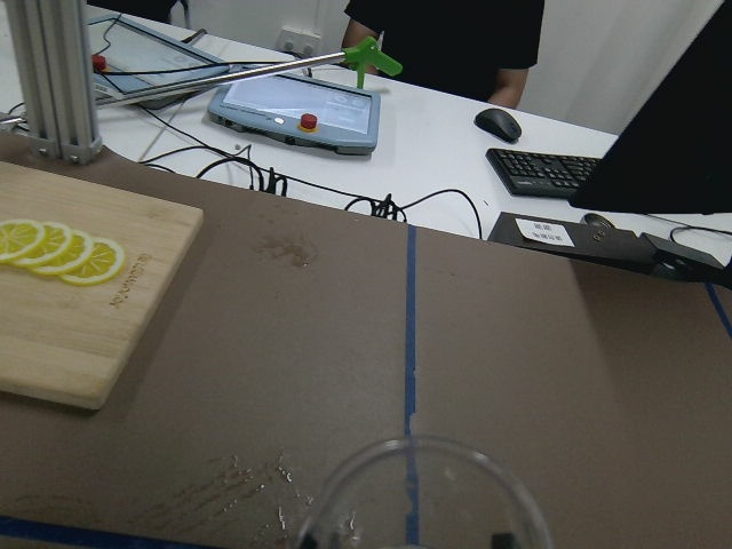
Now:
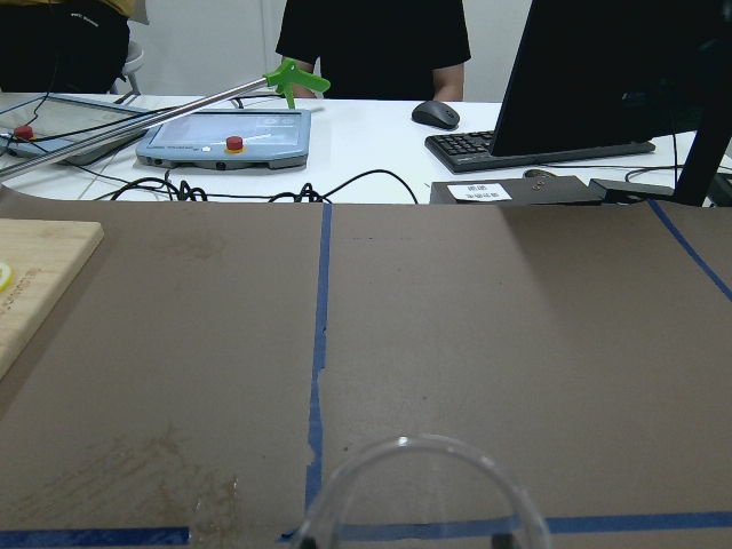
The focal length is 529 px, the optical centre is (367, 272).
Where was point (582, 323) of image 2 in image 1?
[642, 406]
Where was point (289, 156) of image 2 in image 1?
[359, 145]
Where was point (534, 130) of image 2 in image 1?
[618, 193]
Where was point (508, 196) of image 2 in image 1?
[571, 242]
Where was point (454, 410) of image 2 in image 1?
[530, 479]
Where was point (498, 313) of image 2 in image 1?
[568, 382]
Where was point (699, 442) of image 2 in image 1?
out of view
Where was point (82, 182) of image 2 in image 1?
[152, 129]
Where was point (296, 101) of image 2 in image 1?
[364, 78]
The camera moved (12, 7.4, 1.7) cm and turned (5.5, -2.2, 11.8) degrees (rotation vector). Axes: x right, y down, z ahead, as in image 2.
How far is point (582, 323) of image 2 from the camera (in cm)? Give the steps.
Match in image 1: (642, 406)
Lens distortion: small
Corrected for the turn = (642, 406) rotated by (-5.5, 2.2, -11.8) degrees = (704, 400)
Shift in x = 704 − 582 = 122 px
Pixels from centre = 704 − 367 = 337 px
Depth = (focal length × move right − pixels from centre × move ahead) / shift = (529 × 12 − 337 × 1.7) / 122 = (6348 − 572.9) / 122 = 5775.1 / 122 = 47.3 cm
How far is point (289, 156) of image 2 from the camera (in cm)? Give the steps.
Match in image 1: (359, 145)
Lens distortion: small
Corrected for the turn = (359, 145) rotated by (-5.5, 2.2, -11.8) degrees = (359, 200)
Shift in x = 359 − 289 = 70 px
Pixels from centre = 359 − 367 = -8 px
Depth = (focal length × move right − pixels from centre × move ahead) / shift = (529 × 12 − (-8) × 1.7) / 70 = (6348 − (-13.6)) / 70 = 6361.6 / 70 = 90.9 cm
